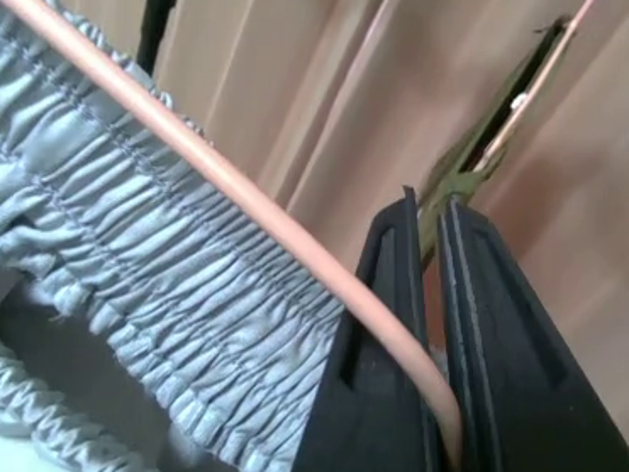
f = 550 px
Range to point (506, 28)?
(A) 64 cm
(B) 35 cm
(A) 64 cm
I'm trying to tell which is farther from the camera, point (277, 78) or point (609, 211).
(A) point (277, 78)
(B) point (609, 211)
(A) point (277, 78)
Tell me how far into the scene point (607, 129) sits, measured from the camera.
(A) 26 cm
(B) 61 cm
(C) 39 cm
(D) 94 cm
(B) 61 cm
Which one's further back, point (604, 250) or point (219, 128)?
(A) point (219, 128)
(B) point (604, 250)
(A) point (219, 128)
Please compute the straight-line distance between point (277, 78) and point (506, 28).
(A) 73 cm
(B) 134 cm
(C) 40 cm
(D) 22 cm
(C) 40 cm
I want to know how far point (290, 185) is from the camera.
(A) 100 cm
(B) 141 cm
(A) 100 cm
